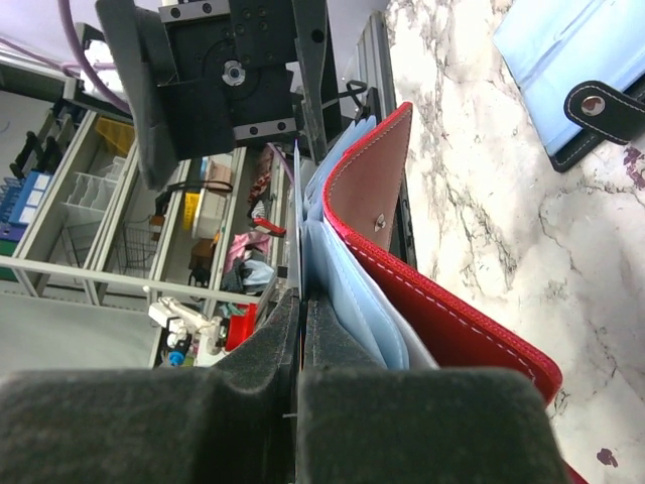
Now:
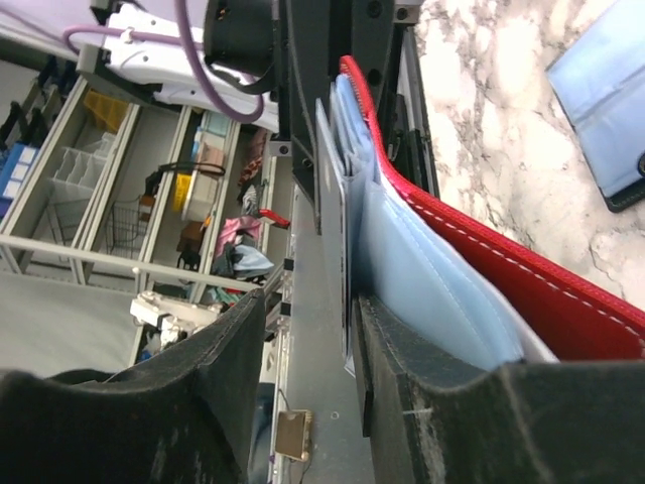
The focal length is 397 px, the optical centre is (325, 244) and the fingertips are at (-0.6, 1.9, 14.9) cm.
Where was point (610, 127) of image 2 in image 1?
[551, 81]
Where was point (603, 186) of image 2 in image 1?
[547, 144]
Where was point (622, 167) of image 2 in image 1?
[563, 122]
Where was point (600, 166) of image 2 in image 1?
[544, 125]
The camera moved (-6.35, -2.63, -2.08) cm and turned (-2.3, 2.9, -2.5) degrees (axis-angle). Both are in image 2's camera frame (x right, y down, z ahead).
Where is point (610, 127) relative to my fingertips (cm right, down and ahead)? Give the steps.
Match in image 1: (551, 81)
Lens distortion: small
With the camera's turn undone = (551, 81) rotated by (2.3, -2.9, 2.5) degrees = (536, 76)
Shift in x = 536 − 610 = -74 px
Pixels from centre = 536 − 325 = 211 px
Depth = (focal length × move right − pixels from centre × move ahead) ÷ shift = (397 × (-6.35) − 211 × (-2.08)) ÷ (-74) = (-2520.95 − (-438.88)) ÷ (-74) = -2082.07 ÷ (-74) = 28.1 cm
Right of the camera ≈ 20.5 cm
Down from the camera ≈ -8.4 cm
From the fingertips = (right, down, depth) − fingertips = (20.5, -8.4, 28.1) − (-0.6, 1.9, 14.9) = (21.1, -10.3, 13.2) cm
Between the fingers? no
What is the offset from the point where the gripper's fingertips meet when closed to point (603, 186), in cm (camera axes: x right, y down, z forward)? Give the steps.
Match in image 1: (547, 144)
Lens distortion: small
With the camera's turn undone = (547, 144) rotated by (2.3, -2.9, 2.5) degrees = (528, 139)
Shift in x = 528 − 603 = -75 px
Pixels from centre = 528 − 325 = 203 px
Depth = (focal length × move right − pixels from centre × move ahead) ÷ shift = (397 × (-6.35) − 203 × (-2.08)) ÷ (-75) = (-2520.95 − (-422.24)) ÷ (-75) = -2098.71 ÷ (-75) = 28.0 cm
Right of the camera ≈ 19.9 cm
Down from the camera ≈ -4.2 cm
From the fingertips = (right, down, depth) − fingertips = (19.9, -4.2, 28.0) − (-0.6, 1.9, 14.9) = (20.5, -6.1, 13.1) cm
Between the fingers? no
